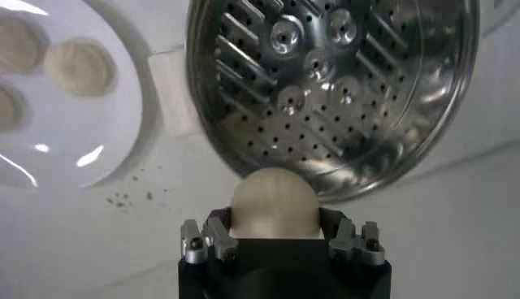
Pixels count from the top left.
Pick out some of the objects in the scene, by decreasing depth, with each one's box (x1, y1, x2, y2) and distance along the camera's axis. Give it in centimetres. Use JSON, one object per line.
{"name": "white plate", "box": [0, 0, 142, 189], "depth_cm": 43.5}
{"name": "metal steamer basket", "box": [187, 0, 479, 202], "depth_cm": 34.3}

